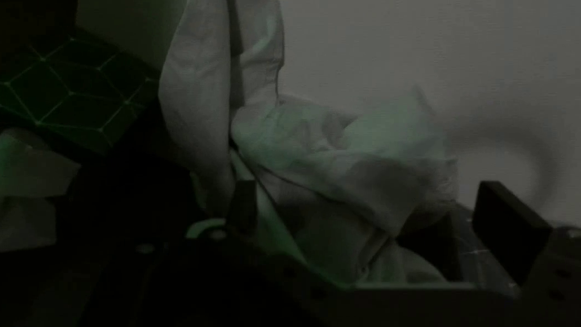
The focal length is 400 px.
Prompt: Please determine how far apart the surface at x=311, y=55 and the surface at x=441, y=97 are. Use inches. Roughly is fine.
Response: Approximately 5 inches

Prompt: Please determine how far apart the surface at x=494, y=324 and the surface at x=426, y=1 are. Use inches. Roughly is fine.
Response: Approximately 11 inches

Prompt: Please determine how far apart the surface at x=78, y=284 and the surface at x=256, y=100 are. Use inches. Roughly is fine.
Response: Approximately 9 inches

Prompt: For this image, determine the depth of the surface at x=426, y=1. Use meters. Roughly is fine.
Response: Approximately 0.32 meters

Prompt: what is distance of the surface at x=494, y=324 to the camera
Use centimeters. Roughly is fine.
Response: Approximately 9 centimeters

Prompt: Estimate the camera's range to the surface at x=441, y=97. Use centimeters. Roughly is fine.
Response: Approximately 36 centimeters

